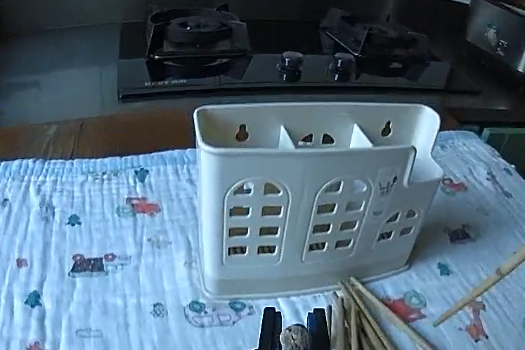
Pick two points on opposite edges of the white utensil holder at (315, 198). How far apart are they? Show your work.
Actual size ≈ 15.2 cm
Opposite edges: (315, 102), (323, 287)
Apparent size = sqrt((323 - 315)^2 + (287 - 102)^2) = 185 px
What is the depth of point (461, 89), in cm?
87.5
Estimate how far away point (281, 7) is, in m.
1.049
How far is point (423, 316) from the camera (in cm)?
35.6
